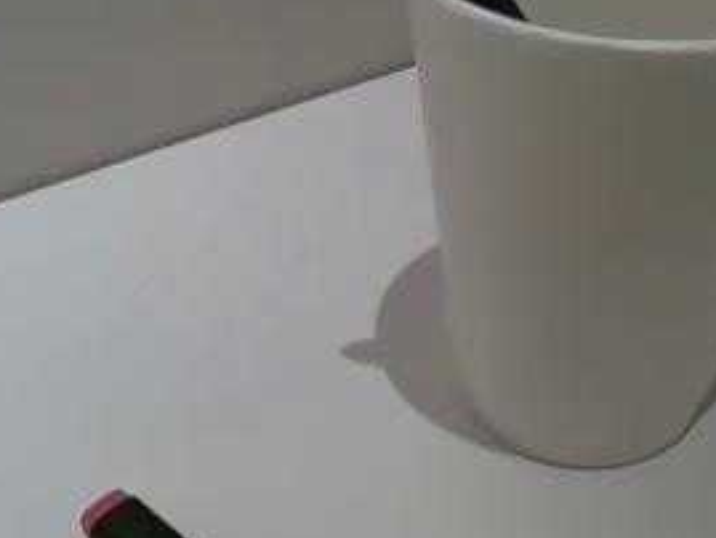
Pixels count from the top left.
Of the surface at (208, 486) and the surface at (597, 105), nearest the camera position is the surface at (597, 105).
A string stretched from the surface at (381, 9) to the surface at (597, 105) would measure 0.23 m.
The camera's distance to the surface at (89, 536) comes out to 0.22 m.
